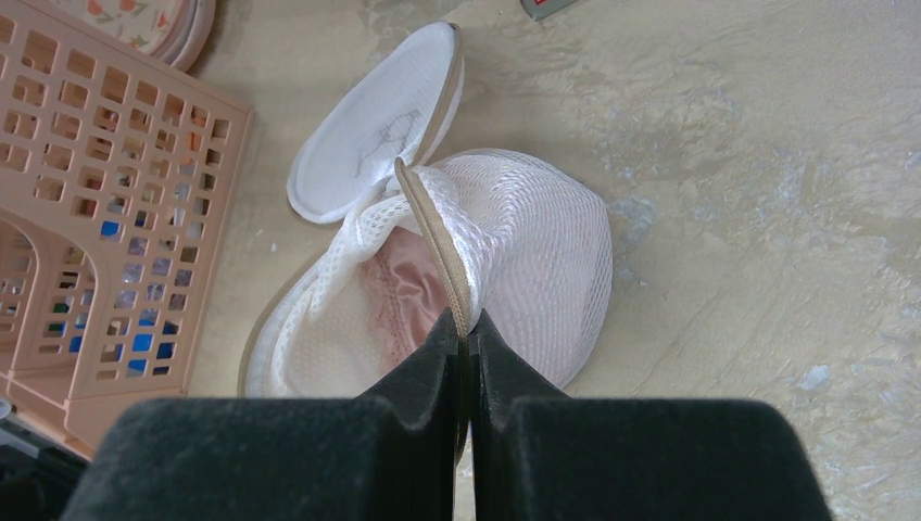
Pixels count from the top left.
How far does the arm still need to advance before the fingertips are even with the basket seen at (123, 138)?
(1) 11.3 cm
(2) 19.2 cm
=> (2) 19.2 cm
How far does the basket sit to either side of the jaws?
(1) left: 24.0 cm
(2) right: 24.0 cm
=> (1) left: 24.0 cm
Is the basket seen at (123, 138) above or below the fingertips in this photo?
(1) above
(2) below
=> (1) above
